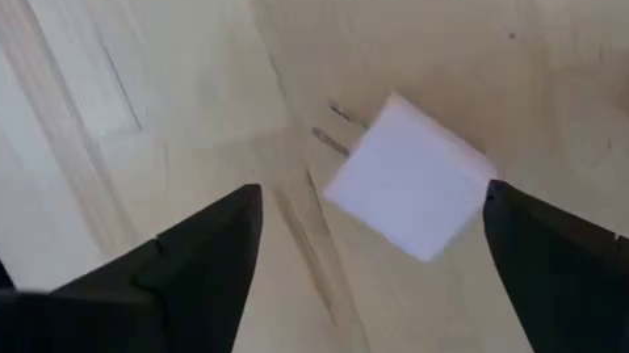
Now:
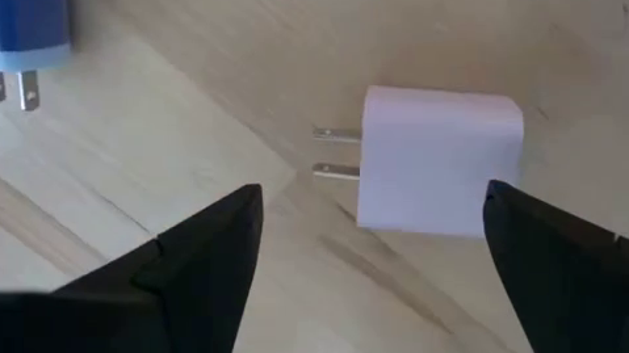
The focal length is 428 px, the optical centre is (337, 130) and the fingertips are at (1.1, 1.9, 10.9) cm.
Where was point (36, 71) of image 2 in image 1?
out of view
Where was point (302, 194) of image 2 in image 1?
[283, 145]
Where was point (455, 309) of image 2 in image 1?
[349, 300]
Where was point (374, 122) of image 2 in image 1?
[384, 127]
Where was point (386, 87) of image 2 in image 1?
[405, 100]
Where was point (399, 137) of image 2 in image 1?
[403, 145]
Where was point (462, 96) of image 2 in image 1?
[459, 141]
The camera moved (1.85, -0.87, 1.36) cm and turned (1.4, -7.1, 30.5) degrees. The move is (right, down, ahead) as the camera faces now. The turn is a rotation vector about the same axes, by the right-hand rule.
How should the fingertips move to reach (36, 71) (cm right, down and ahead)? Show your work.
Match in image 1: out of view, so can't triangulate
Estimated depth ≈ 14.4 cm
Right of the camera ≈ -10.3 cm
Down from the camera ≈ -2.0 cm
From the fingertips = (right, down, depth) − fingertips = (-10.3, -2.0, 14.4) − (1.1, 1.9, 10.9) = (-11.4, -3.9, 3.5) cm
If I closed now, would that point be between the fingertips? no
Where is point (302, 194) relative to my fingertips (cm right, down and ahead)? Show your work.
Match in image 1: (283, 145)
Lens distortion: small
Corrected for the turn = (283, 145) rotated by (-1.4, 7.1, -30.5) degrees = (352, 166)
Parallax in x = 352 − 302 = 50 px
Pixels from centre = 352 − 337 = 15 px
Depth = (focal length × move right − pixels from centre × move ahead) / parallax = (428 × 1.85 − 15 × 1.36) / 50 = (791.8 − 20.4) / 50 = 771.4 / 50 = 15.4 cm
Right of the camera = (x − centre x) × depth / focal length = (302 − 337) × 15.4 / 428 = -1.3 cm
Down from the camera = (y − centre y) × depth / focal length = (194 − 130) × 15.4 / 428 = 2.3 cm
From the fingertips = (right, down, depth) − fingertips = (-1.3, 2.3, 15.4) − (1.1, 1.9, 10.9) = (-2.4, 0.4, 4.5) cm
If I closed now, would that point be between the fingertips? no
